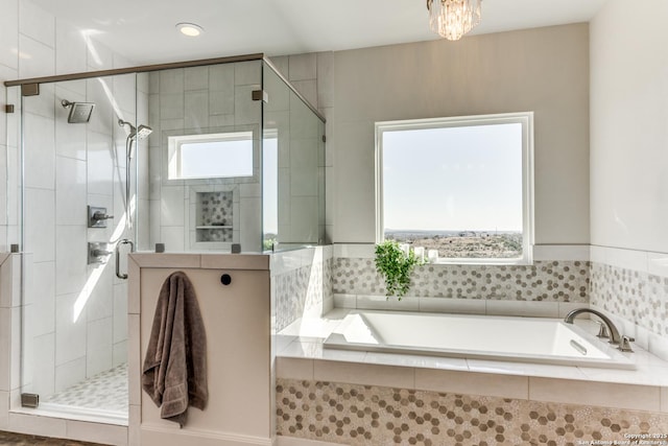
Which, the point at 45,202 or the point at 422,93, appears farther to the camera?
the point at 422,93

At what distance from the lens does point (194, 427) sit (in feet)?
6.54

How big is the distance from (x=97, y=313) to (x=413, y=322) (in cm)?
224

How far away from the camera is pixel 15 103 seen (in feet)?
7.39

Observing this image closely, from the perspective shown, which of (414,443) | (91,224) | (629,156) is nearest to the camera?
(414,443)

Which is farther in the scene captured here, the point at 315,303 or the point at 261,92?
the point at 315,303

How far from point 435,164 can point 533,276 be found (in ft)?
3.49

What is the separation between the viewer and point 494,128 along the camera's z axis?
9.35 ft

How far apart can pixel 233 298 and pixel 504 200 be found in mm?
2046

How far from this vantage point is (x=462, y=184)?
289 cm

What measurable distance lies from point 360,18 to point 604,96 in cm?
165

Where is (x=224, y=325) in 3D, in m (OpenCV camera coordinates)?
(-0.56, 0.52, 1.97)

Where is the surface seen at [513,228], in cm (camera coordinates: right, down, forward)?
(131, 4, 282)

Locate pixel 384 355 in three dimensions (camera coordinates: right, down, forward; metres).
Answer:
(0.26, 0.69, 2.00)

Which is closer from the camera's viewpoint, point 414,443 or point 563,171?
point 414,443

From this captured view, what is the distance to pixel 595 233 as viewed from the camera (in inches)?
102

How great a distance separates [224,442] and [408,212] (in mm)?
1940

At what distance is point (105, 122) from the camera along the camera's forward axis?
266cm

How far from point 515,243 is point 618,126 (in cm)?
97

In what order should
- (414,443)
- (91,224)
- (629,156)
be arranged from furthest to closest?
(91,224), (629,156), (414,443)

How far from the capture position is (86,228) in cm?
266

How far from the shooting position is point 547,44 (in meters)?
2.71

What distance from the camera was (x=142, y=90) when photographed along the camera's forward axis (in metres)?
2.11
